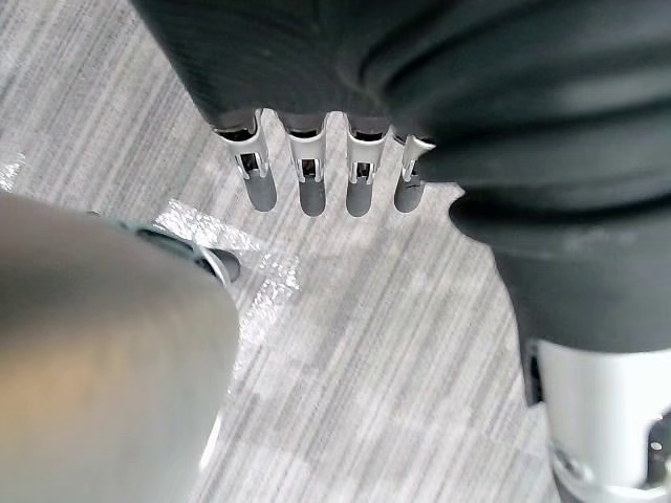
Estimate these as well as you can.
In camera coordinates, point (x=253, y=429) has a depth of 0.58 metres.
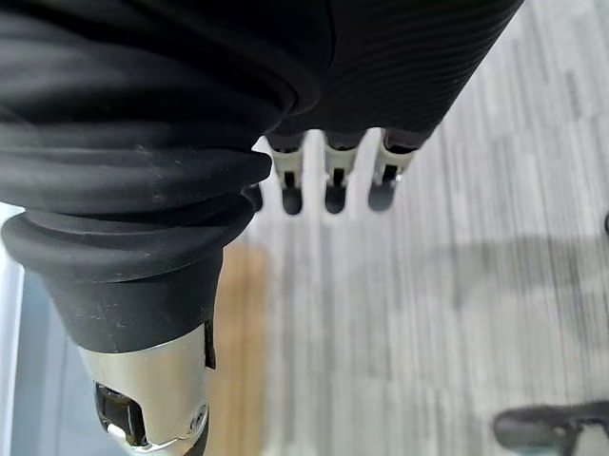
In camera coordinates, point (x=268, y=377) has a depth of 0.71 metres.
